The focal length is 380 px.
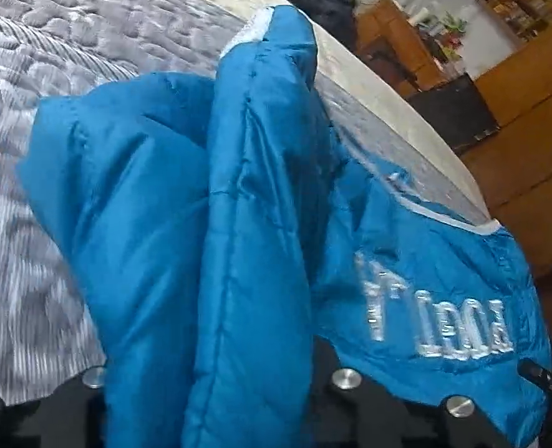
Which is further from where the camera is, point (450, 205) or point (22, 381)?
point (450, 205)

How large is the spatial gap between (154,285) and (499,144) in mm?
2123

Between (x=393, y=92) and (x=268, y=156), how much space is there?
2.105 feet

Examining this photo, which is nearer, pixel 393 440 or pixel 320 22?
pixel 393 440

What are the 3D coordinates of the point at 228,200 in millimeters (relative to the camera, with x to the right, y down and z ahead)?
(-13, -7, 106)

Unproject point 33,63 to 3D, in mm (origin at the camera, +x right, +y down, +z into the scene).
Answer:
(-126, -87, 163)

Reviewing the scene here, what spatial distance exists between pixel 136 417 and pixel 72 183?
6.9 cm

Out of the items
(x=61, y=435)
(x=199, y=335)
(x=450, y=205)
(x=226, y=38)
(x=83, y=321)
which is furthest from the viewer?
(x=450, y=205)

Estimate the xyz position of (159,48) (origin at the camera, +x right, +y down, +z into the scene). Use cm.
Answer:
(-7.8, -12.4, 24.2)

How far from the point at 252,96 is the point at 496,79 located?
88.97 inches

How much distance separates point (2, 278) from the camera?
116mm

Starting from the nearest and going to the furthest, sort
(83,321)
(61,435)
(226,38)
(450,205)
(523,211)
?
(61,435) → (83,321) → (226,38) → (450,205) → (523,211)

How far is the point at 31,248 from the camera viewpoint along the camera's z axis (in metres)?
0.130

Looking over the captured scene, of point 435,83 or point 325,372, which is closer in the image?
point 325,372

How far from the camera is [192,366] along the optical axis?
8.6 centimetres

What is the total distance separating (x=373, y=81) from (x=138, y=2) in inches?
17.73

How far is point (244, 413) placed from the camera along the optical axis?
3.15 inches

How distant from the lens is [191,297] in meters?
0.093

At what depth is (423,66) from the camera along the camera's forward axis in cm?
222.0

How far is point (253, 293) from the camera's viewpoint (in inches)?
3.75

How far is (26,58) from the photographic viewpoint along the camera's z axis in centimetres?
16.0

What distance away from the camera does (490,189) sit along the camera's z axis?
5.812 ft

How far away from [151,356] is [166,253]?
0.087 feet
